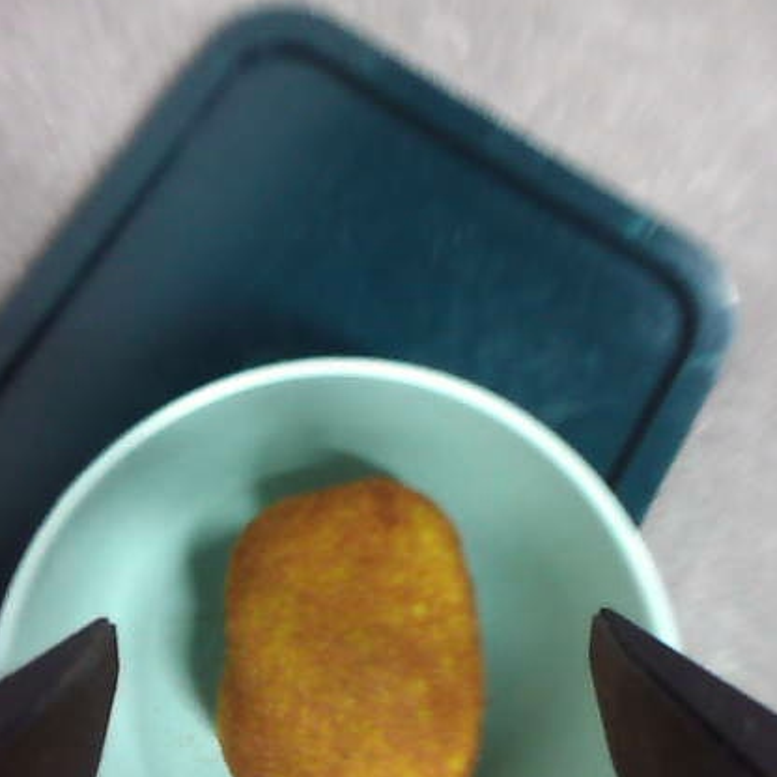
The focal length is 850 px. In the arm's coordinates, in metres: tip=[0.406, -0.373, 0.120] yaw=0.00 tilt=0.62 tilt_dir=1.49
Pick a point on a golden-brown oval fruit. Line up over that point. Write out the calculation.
Golden-brown oval fruit: at (350, 656)
Going straight down, the gripper lands at: (352, 643)
Error right in the image ≈ -0.001 m
Error up in the image ≈ -0.002 m
Image right, in the arm's axes = (cos(yaw), sin(yaw)) = (cos(0.00), sin(0.00)) = (1.000, 0.000)
Image up, in the arm's axes = (-sin(yaw), cos(yaw)) = (0.000, 1.000)
Move = error right × image right + error up × image up = -0.001 × (1.000, 0.000) + (-0.002) × (0.000, 1.000) = (-0.001, -0.002) m
New position = tip + move = (0.406, -0.373) + (-0.001, -0.002) = (0.405, -0.375) m
Distance to move = √((-0.001)² + (-0.002)²) = 0.002 m
Lined up before the move (within 0.02 m)? 0.002 < 0.02, so yes
